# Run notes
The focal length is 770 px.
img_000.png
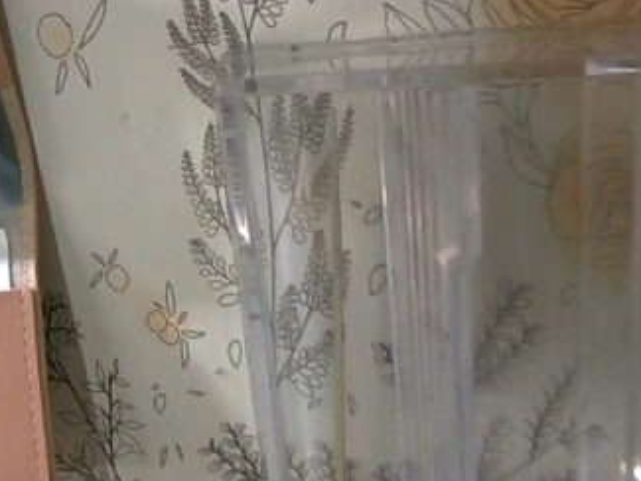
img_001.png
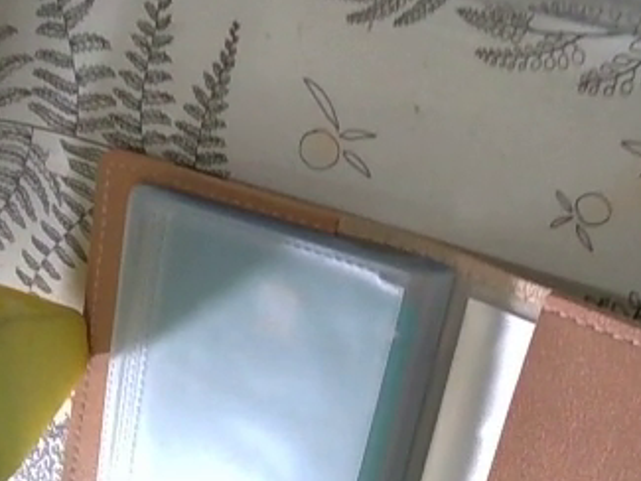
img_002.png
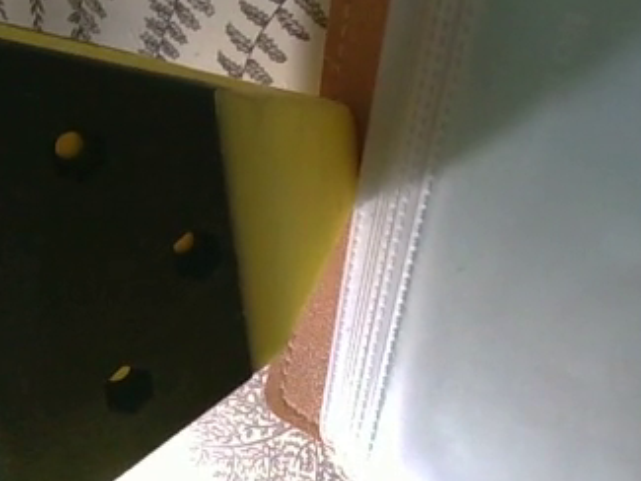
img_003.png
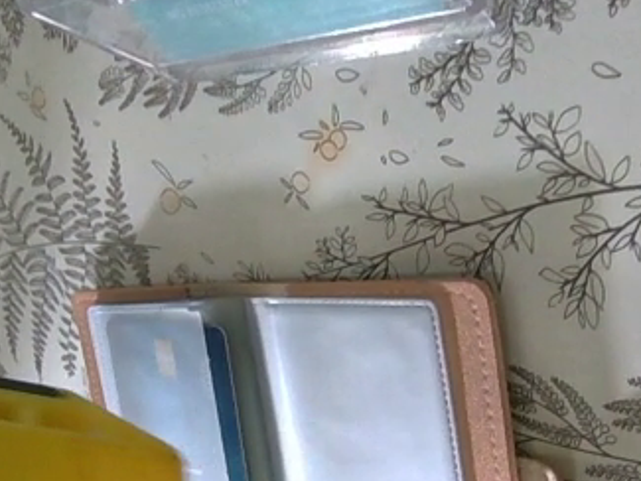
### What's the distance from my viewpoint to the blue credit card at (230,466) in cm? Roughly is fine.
About 21 centimetres.

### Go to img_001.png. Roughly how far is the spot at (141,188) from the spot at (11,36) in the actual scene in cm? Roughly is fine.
Close to 6 centimetres.

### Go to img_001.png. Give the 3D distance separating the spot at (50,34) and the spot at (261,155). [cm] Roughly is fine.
I'd say 6 centimetres.

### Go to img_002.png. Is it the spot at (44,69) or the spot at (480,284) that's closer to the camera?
The spot at (44,69) is nearer the lens.

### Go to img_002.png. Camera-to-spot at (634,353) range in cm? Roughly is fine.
Estimated at 9 centimetres.

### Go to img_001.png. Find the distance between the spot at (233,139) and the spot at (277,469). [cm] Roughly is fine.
I get 7 centimetres.

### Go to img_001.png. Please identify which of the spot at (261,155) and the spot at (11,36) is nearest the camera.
The spot at (261,155) sits closer.

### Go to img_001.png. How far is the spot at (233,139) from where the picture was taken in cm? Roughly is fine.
The spot at (233,139) sits about 16 centimetres away.

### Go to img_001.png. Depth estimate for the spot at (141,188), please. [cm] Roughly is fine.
Depth: 16 centimetres.

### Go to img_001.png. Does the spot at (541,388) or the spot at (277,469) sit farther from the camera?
The spot at (277,469) lies farther out.

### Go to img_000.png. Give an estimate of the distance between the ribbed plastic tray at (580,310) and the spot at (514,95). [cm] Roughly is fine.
Around 4 centimetres.

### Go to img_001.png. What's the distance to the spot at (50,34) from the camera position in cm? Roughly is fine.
Looks like 18 centimetres.

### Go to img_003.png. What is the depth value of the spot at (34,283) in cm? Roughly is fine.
It's 29 centimetres away.

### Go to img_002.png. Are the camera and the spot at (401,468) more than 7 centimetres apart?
yep

